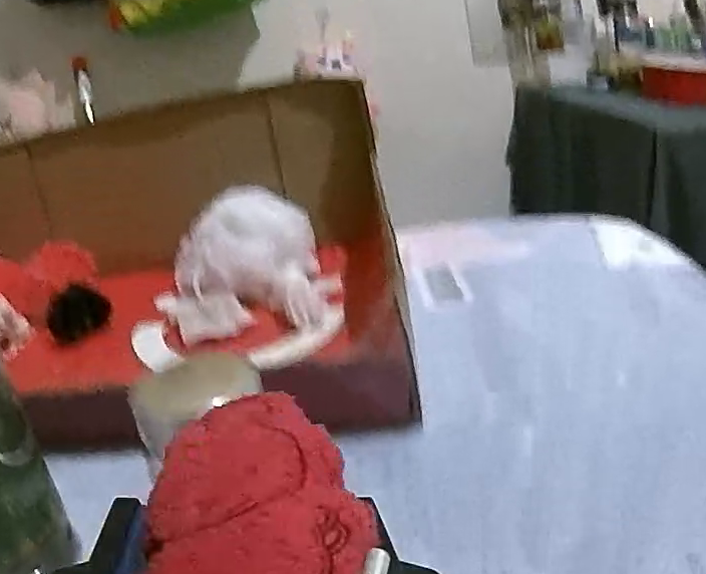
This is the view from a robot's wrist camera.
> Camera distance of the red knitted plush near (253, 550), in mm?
Around 92 mm.
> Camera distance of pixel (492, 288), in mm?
Around 403 mm.
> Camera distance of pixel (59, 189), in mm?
Around 484 mm.
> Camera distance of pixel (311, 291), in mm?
Around 368 mm.
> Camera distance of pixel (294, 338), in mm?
Around 364 mm.
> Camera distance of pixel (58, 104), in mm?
Around 1351 mm.
